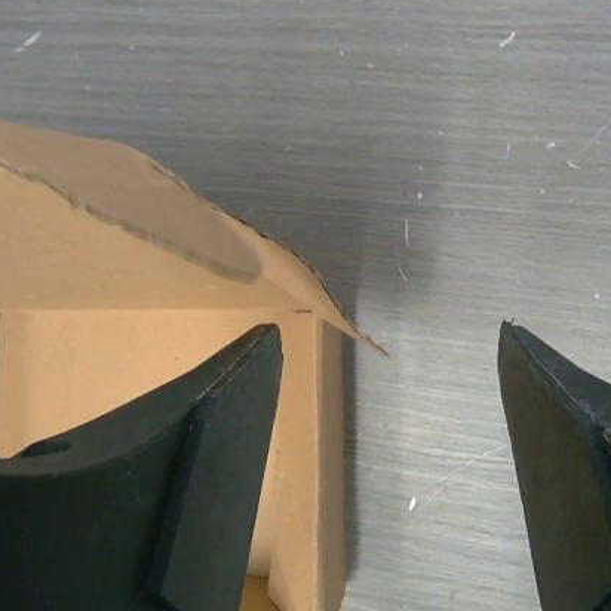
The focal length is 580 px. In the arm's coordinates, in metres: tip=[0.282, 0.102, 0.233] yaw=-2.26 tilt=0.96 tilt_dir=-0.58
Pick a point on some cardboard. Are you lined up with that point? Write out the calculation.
Cardboard: pixel (42, 355)
Spot straight below the gripper: (443, 317)
Gap right in the picture ≈ -0.283 m
Gap up in the picture ≈ -0.028 m
Picture right, in the arm's axes = (cos(yaw), sin(yaw)) = (cos(-2.26), sin(-2.26)) = (-0.636, -0.772)
Picture up, in the arm's axes = (-sin(yaw), cos(yaw)) = (0.772, -0.636)
Move = gap right * picture right + gap up * picture up = -0.283 * (-0.636, -0.772) + (-0.028) * (0.772, -0.636) = (0.158, 0.236) m
New position = tip + move = (0.282, 0.102) + (0.158, 0.236) = (0.440, 0.338) m
Length of the move = sqrt(0.158^2 + 0.236^2) = 0.284 m
Lined up (within 0.02 m)? 0.284 >= 0.02, so no
